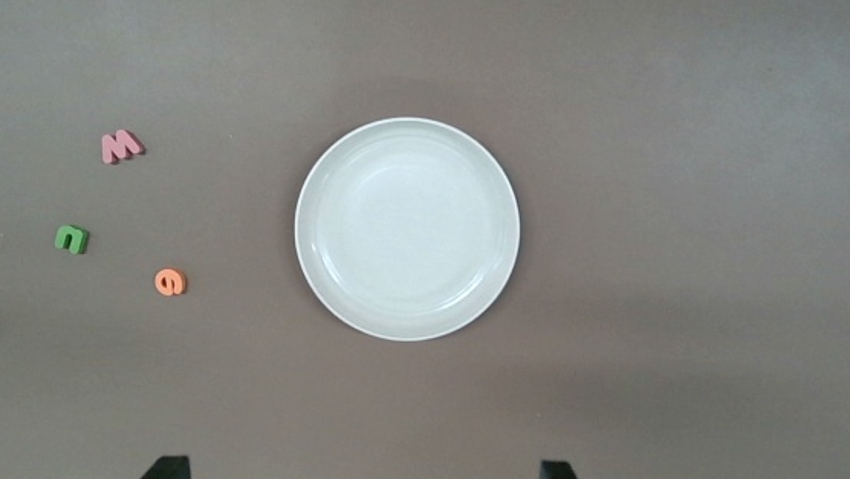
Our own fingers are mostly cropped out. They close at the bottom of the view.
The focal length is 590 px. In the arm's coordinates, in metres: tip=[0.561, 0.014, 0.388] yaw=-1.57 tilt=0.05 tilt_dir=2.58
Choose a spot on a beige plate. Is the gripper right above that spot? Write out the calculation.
Beige plate: at (408, 228)
Spot straight below the gripper: (404, 256)
Gap right in the picture: about 0.005 m
Gap up in the picture: about 0.025 m
Picture right, in the arm's axes = (cos(yaw), sin(yaw)) = (cos(-1.57), sin(-1.57)) = (0.001, -1.000)
Picture up, in the arm's axes = (-sin(yaw), cos(yaw)) = (1.000, 0.001)
Move = gap right * picture right + gap up * picture up = 0.005 * (0.001, -1.000) + 0.025 * (1.000, 0.001) = (0.025, -0.005) m
New position = tip + move = (0.561, 0.014) + (0.025, -0.005) = (0.586, 0.009) m
Length of the move = sqrt(0.025^2 + (-0.005)^2) = 0.025 m
Lined up (within 0.02 m)? 0.025 >= 0.02, so no
